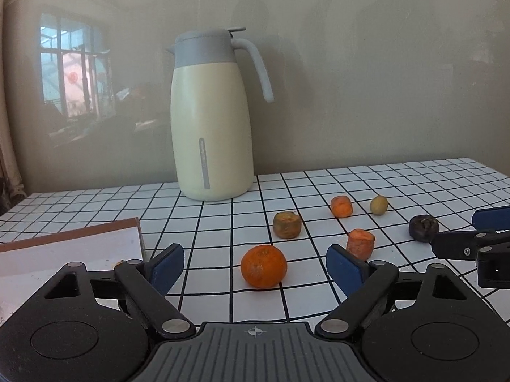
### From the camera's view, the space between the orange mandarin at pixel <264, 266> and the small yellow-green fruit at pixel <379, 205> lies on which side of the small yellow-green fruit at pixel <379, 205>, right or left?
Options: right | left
left

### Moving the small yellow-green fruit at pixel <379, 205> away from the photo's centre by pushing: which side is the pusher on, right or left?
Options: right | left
left

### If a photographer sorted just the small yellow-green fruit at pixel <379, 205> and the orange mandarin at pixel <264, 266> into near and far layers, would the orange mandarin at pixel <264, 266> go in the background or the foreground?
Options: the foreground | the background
the foreground

